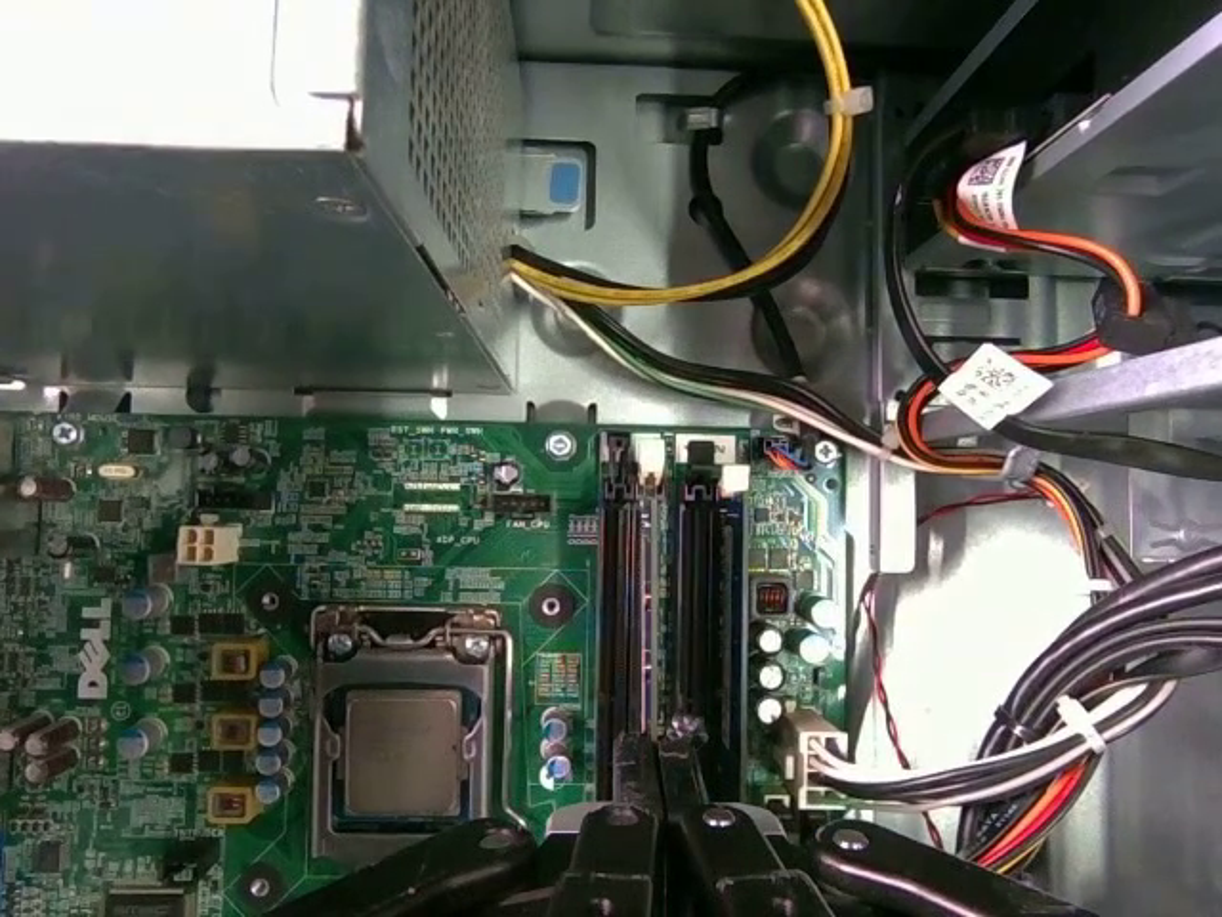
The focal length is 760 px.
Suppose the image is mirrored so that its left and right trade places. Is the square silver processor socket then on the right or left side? Right
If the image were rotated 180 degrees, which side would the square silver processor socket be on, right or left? Right
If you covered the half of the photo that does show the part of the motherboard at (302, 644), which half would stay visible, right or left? Right
